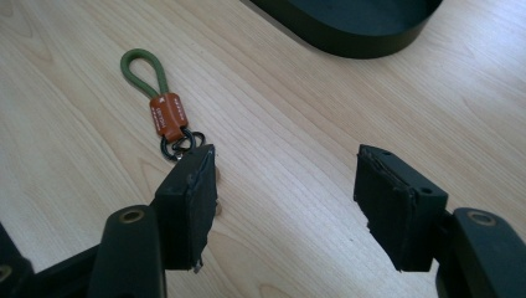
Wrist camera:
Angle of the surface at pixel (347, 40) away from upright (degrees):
3°
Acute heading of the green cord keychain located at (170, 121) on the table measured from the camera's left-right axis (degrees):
58°
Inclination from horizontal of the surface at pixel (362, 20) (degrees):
0°
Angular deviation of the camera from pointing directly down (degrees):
22°
